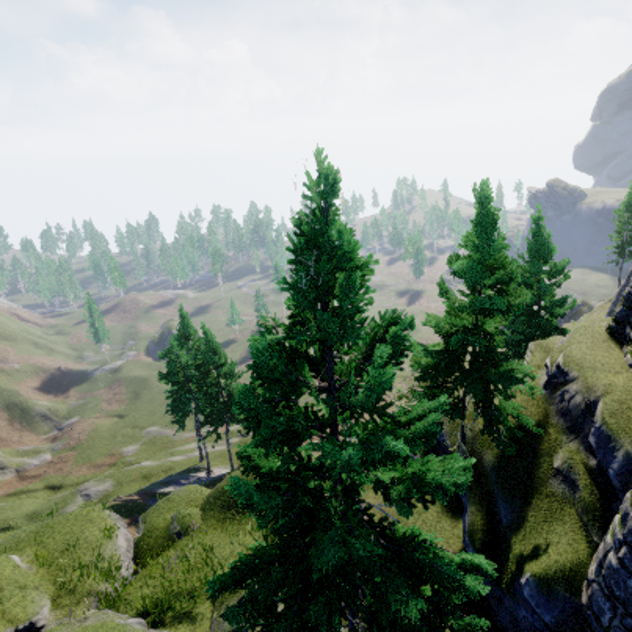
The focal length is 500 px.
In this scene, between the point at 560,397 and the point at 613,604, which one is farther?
the point at 560,397

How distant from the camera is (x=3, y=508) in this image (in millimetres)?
51094

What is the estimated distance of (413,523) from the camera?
1867 cm

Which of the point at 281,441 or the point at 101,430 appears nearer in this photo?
the point at 281,441

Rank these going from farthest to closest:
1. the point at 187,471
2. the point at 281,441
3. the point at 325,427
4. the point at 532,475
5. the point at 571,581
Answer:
1. the point at 187,471
2. the point at 532,475
3. the point at 571,581
4. the point at 325,427
5. the point at 281,441

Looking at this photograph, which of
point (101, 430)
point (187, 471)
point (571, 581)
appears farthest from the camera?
point (101, 430)

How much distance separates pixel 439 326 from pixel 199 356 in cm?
2982

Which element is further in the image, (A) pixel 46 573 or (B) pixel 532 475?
(A) pixel 46 573

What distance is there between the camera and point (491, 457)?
54.6 feet

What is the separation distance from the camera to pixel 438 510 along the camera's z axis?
62.7 feet

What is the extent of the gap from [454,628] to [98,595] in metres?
12.2

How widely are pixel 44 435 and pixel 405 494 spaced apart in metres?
78.7

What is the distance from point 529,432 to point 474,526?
12.4 ft

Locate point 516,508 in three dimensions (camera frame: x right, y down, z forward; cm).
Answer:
(629, 600, 1493)

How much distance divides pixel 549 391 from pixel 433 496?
36.5 feet

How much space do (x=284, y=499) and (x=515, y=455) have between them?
10.5 metres

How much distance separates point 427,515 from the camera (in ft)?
62.2

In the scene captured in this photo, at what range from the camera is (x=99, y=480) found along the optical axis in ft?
169

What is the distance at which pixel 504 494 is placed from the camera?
15.4 meters

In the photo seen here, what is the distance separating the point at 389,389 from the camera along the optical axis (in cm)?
828

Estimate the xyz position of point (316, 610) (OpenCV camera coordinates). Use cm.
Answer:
(4, 471, 799)

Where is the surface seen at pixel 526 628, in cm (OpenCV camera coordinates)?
(558, 824, 1260)

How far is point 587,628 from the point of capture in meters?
11.5
